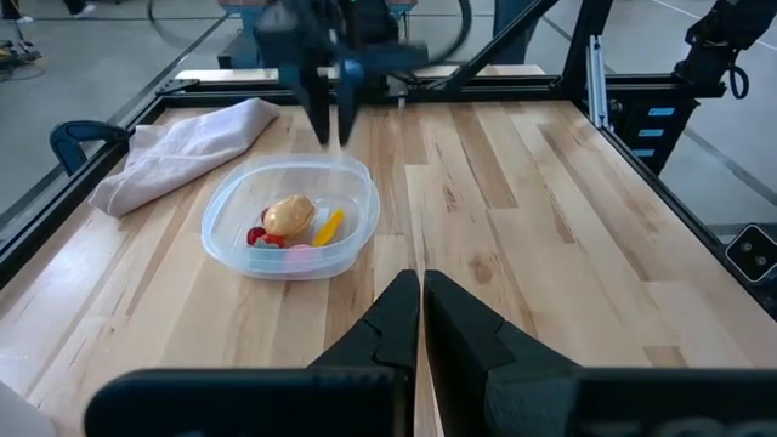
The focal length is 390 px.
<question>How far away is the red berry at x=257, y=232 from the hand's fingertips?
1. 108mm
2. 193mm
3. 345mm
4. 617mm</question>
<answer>3. 345mm</answer>
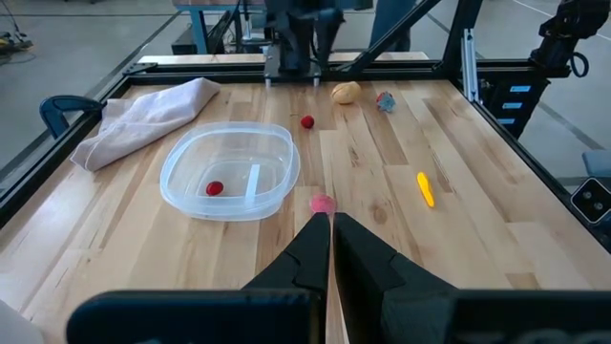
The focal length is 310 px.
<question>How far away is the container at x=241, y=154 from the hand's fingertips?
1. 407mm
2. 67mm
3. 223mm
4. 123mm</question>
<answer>1. 407mm</answer>
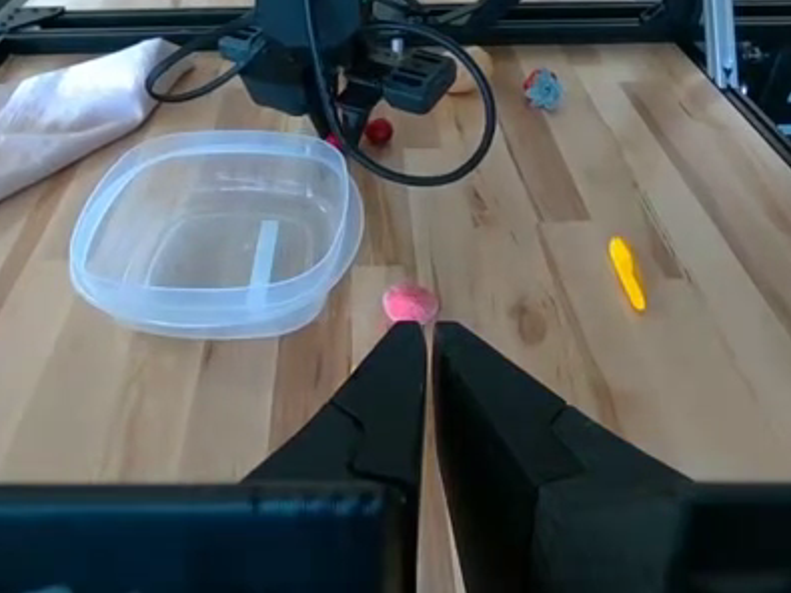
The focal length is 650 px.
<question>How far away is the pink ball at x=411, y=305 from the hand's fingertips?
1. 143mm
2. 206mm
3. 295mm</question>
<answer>3. 295mm</answer>
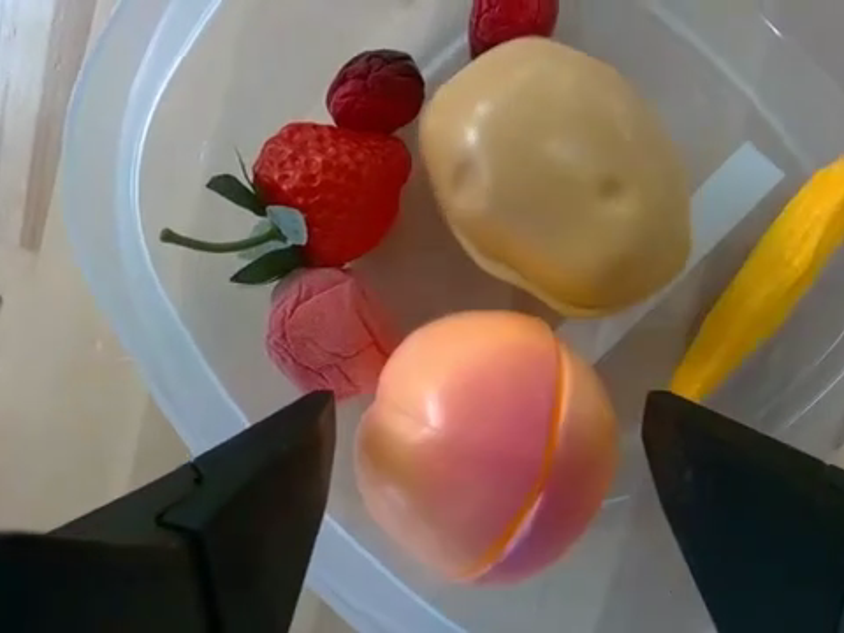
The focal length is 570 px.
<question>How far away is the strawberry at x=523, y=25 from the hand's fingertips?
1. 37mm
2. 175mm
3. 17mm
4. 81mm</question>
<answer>4. 81mm</answer>
